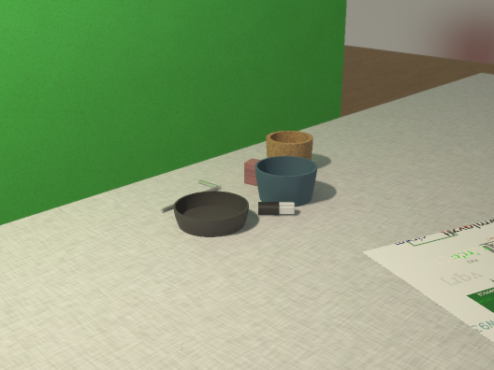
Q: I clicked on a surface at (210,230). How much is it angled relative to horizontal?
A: 77 degrees
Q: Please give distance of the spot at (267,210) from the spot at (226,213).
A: 4 cm
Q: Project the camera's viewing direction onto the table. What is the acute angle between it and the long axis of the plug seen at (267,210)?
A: 88 degrees
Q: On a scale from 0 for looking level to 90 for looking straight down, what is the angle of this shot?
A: 21 degrees
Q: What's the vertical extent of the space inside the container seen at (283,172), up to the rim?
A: 3 cm
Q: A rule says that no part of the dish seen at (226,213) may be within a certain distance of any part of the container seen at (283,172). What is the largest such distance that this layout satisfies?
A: 3 cm
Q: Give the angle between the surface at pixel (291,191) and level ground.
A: 82 degrees
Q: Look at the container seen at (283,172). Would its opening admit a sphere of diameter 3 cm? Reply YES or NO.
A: YES
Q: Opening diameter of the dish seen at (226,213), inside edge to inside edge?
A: 7 cm
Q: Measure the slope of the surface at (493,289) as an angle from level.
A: 0 degrees
